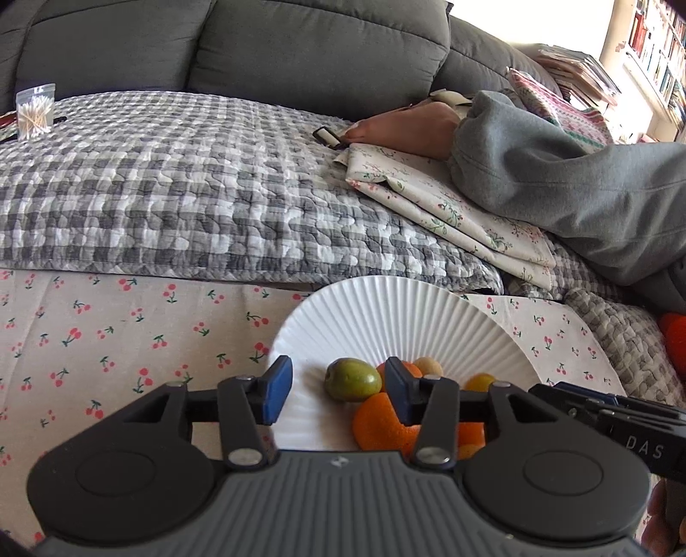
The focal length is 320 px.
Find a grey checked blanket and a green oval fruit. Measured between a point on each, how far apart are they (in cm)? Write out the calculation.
Grey checked blanket: at (170, 184), depth ≈ 25.7 cm
Green oval fruit: at (351, 379), depth ≈ 18.4 cm
Difference in the image plane ≈ 22.3 cm
Depth difference = 25.7 - 18.4 = 7.3 cm
Straight-line distance = sqrt(difference in the image plane^2 + depth difference^2) = sqrt(22.3^2 + 7.3^2) = 23.5 cm
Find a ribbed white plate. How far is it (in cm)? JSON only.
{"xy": [370, 320], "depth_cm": 24.3}
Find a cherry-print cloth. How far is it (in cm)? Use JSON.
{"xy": [86, 343], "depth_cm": 18.3}
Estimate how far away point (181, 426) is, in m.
0.071
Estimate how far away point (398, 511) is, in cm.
4.5
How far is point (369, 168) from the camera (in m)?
0.352
